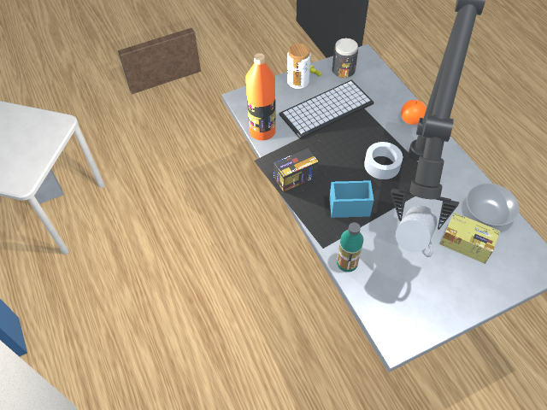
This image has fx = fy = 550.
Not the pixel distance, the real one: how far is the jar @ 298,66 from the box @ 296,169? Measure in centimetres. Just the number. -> 42
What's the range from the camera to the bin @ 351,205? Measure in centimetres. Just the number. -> 159
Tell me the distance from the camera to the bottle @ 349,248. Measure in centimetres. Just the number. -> 143
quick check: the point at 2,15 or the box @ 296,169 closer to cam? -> box @ 296,169
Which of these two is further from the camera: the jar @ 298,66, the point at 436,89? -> jar @ 298,66
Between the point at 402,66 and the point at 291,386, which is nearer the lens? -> point at 291,386
